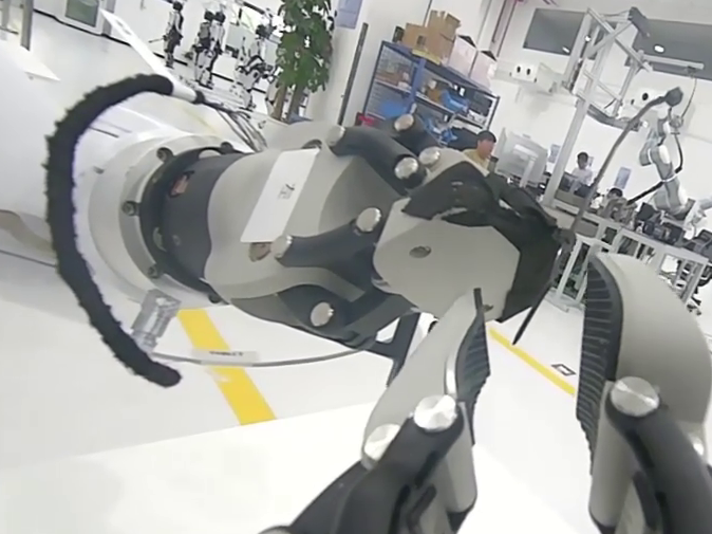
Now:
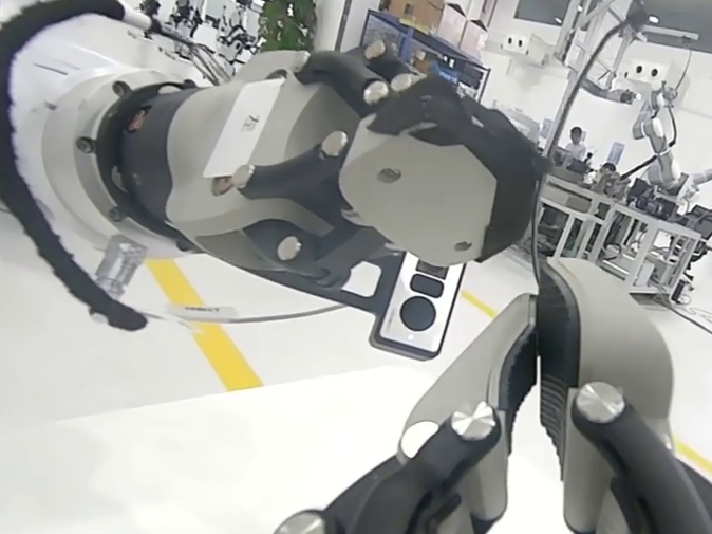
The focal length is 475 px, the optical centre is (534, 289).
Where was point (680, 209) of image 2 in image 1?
[687, 234]
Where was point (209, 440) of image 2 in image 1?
[222, 475]
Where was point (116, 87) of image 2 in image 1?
[160, 152]
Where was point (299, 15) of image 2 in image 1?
[315, 46]
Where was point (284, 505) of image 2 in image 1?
out of view
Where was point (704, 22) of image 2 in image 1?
[708, 52]
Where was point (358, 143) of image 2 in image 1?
[393, 223]
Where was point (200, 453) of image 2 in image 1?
[213, 488]
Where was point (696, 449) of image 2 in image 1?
hidden
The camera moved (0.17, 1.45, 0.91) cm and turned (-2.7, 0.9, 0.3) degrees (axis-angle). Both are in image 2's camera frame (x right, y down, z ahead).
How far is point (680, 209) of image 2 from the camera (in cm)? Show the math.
Match in image 1: (687, 234)
Lens distortion: small
Corrected for the turn = (687, 234) rotated by (2.7, -0.9, -0.3) degrees = (679, 211)
Shift in y = 211 - 209 = 2 px, too small to triangulate
Depth by eye ~ 424.4 cm
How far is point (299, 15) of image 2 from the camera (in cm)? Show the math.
Match in image 1: (315, 46)
Lens distortion: small
Corrected for the turn = (315, 46) rotated by (2.7, -0.9, -0.3) degrees = (299, 16)
Shift in y = 16 - 15 = 1 px, too small to triangulate
Depth by eye ~ 465.2 cm
